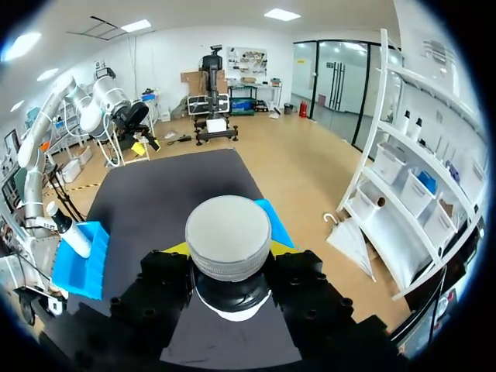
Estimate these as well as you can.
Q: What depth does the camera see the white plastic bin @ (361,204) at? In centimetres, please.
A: 112.4 cm.
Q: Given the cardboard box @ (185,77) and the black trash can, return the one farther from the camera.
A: The black trash can.
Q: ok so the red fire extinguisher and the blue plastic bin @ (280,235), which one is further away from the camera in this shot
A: The red fire extinguisher.
